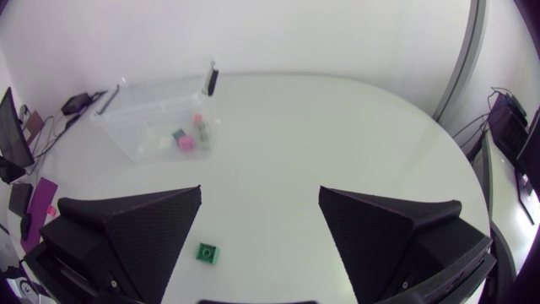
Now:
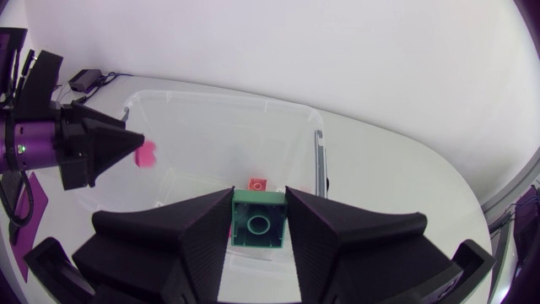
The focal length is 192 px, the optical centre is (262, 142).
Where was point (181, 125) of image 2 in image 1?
[149, 89]
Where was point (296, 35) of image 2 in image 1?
[215, 28]
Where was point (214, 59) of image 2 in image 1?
[170, 61]
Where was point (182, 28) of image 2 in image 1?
[145, 45]
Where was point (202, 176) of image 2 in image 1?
[167, 126]
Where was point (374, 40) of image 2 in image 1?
[266, 14]
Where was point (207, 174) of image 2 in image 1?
[170, 123]
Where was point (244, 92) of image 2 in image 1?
[194, 79]
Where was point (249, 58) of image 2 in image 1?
[191, 53]
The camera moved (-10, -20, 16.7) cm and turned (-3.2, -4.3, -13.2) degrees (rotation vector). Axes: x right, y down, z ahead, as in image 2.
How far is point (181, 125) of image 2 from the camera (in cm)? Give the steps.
Match in image 1: (149, 89)
Lens distortion: too large to triangulate
Depth ≈ 27.8 cm
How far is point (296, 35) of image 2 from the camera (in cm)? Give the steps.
Match in image 1: (215, 28)
Lens distortion: too large to triangulate
Depth ≈ 38.5 cm
